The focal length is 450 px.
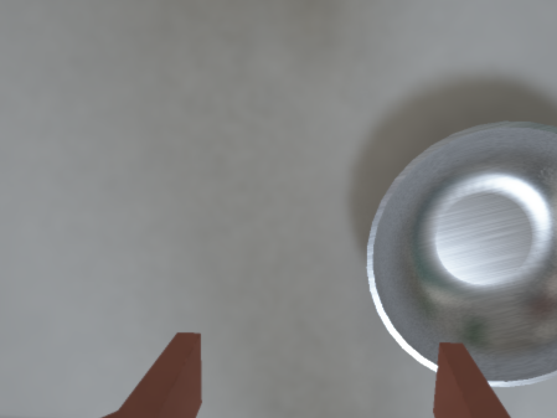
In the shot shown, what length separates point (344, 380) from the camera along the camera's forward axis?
0.958 ft

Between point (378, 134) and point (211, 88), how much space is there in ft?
0.33

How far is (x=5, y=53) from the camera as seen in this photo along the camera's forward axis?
10.79 inches

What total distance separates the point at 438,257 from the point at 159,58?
201 mm

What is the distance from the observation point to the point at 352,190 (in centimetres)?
26.3

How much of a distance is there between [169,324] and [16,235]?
0.360 ft

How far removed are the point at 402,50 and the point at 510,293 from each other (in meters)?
0.16

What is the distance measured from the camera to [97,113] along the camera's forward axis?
275mm

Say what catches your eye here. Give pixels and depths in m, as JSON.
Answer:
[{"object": "bowl", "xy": [509, 251], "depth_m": 0.254}]

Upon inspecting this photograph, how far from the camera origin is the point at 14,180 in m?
0.29

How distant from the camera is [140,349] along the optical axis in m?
0.31

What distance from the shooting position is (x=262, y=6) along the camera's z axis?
9.71 inches

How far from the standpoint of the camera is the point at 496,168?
24.1 centimetres

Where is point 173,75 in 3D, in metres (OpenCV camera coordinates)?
(-0.061, -0.078, 0.263)

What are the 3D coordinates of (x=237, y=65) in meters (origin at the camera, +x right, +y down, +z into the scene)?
(-0.023, -0.083, 0.256)
